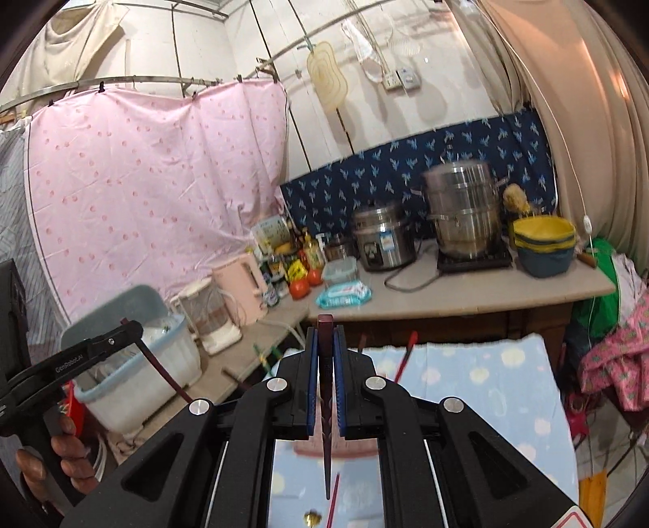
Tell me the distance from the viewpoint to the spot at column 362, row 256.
Approximately 105.9 cm.
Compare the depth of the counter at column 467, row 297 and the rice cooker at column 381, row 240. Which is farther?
I'd go with the rice cooker.
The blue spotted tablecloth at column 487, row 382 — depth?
Its depth is about 39.3 cm.
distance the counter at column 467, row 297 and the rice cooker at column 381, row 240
That's roughly 42.1 cm.
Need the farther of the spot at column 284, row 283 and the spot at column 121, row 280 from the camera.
The farther one is the spot at column 284, row 283.
